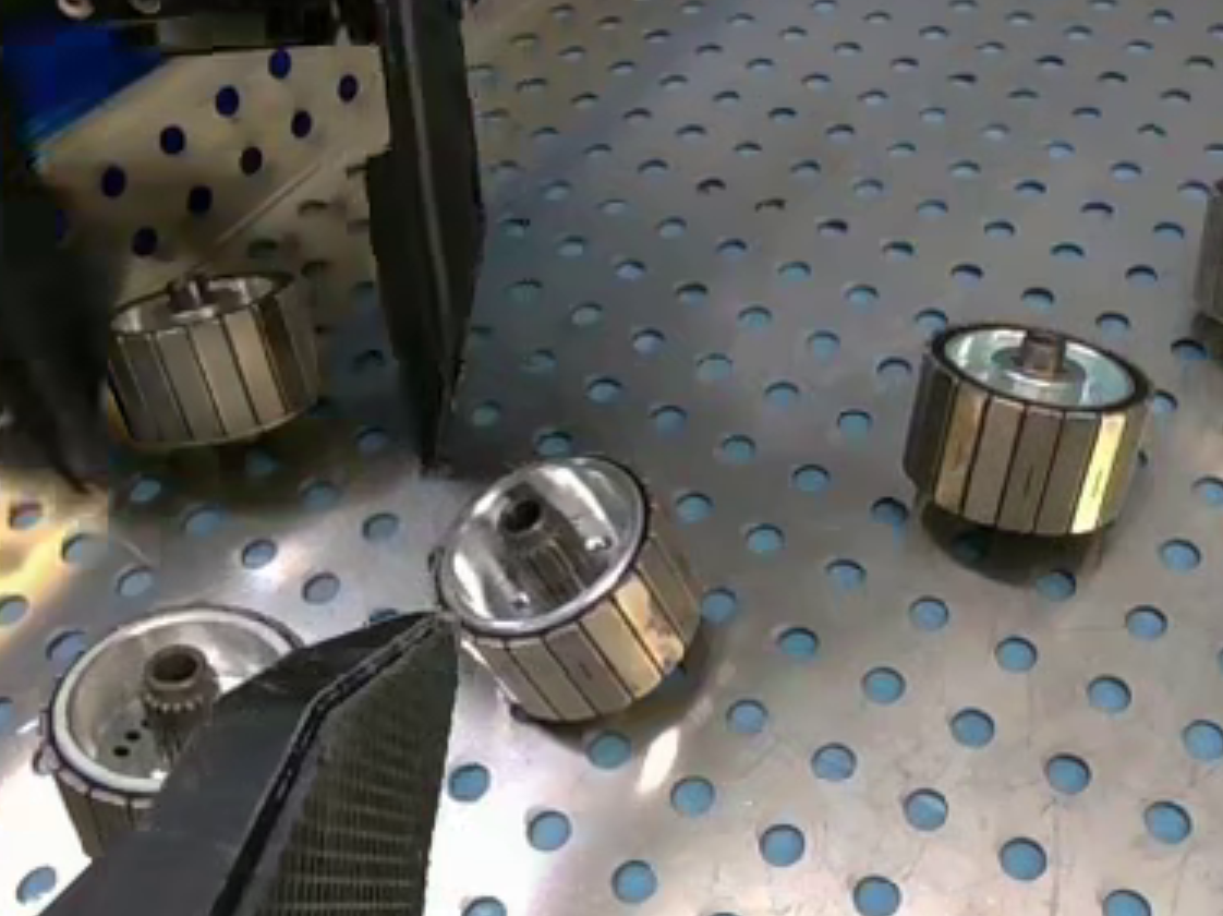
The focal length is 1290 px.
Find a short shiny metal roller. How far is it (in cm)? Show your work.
Location: (1031, 417)
Edge pixels: (917, 406), (1137, 455)
Size in pixels = sqrt((1137 - 917)^2 + (455 - 406)^2) = 225 px
Real size: about 3.6 cm
Distance = focal length * real size / size in pixels = 1290 * 3.6 / 225 = 20.6 cm
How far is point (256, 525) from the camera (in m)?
0.23
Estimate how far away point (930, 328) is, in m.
0.26
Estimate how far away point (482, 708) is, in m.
0.20
